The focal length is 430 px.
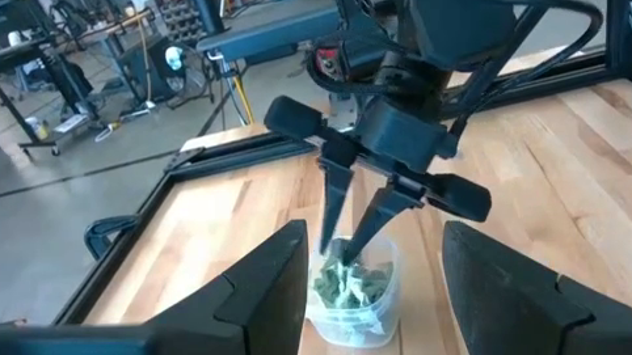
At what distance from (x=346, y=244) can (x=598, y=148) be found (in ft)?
1.07

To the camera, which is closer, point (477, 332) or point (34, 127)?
point (477, 332)

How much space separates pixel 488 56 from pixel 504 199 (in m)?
0.24

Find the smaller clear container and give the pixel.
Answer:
(354, 299)

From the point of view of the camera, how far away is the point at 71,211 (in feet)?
9.46

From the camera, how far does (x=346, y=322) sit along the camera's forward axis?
1.054 ft

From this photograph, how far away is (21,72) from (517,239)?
4544mm

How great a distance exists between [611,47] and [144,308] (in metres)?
0.69

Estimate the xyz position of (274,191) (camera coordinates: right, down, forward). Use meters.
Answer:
(-0.057, 0.020, 0.607)

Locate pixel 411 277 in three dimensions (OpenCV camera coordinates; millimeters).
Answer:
(90, 94, 400)

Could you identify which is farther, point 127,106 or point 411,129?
point 127,106

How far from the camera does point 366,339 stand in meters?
0.35

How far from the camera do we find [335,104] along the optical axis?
738 mm

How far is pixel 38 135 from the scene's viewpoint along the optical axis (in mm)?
3956

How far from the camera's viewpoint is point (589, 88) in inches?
22.57

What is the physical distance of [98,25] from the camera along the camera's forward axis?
389.4cm

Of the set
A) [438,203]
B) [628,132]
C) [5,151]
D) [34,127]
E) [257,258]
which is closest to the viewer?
[257,258]

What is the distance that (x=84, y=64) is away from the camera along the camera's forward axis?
430.0cm
